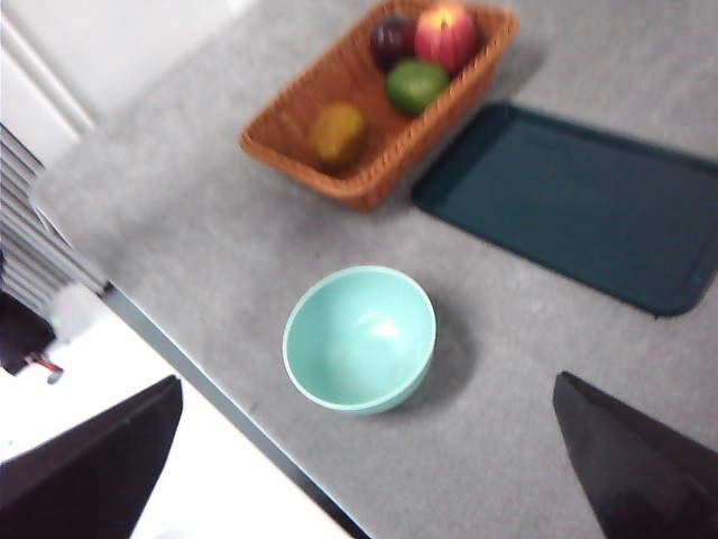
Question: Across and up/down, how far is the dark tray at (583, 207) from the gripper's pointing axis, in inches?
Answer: Move 7.6in right and 1.6in down.

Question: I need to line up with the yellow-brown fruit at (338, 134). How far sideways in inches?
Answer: About 1.2in left.

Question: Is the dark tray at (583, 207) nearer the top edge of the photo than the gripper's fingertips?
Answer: Yes.

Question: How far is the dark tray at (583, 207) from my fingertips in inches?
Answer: Estimated at 15.5in.

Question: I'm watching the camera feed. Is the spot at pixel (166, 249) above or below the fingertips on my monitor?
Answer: In the 2D image, the spot at pixel (166, 249) is above the fingertips.

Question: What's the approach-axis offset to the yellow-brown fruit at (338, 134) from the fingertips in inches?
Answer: About 16.9in along the axis.

